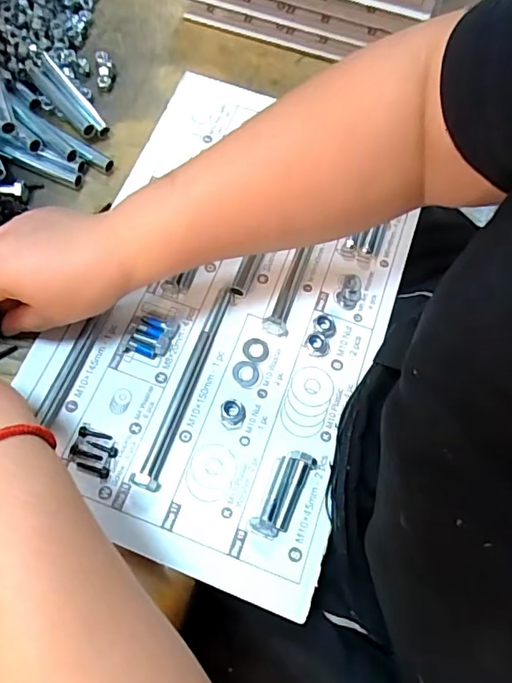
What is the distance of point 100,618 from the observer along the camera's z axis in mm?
208

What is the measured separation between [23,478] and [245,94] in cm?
39.1

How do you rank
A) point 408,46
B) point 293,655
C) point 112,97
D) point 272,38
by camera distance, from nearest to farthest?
point 408,46 < point 293,655 < point 112,97 < point 272,38

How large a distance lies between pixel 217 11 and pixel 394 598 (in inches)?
21.11

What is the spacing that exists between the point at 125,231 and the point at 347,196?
0.14 metres

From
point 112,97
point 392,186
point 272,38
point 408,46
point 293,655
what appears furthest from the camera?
point 272,38

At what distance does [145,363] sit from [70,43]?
0.33 metres

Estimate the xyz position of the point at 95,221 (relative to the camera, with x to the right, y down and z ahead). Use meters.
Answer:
(-0.099, -0.073, 0.310)

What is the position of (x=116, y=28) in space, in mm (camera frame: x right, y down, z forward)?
(-142, -312, 512)

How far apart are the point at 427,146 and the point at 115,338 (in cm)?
24.0

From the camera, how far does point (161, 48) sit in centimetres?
50.8

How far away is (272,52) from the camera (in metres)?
0.52

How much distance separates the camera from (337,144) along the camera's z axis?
29.4 centimetres

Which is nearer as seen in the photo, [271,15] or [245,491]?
[245,491]

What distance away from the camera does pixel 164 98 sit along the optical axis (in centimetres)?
48.3

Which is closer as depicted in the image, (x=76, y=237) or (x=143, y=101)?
(x=76, y=237)

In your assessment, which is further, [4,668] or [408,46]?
[408,46]

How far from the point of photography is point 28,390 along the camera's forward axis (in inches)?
14.01

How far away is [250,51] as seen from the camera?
520 mm

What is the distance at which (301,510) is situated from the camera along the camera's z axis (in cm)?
34.1

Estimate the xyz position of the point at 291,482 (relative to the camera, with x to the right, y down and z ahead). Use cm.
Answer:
(2.1, 9.3, 33.9)

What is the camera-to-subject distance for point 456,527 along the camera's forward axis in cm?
19.7

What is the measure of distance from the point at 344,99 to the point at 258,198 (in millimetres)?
70
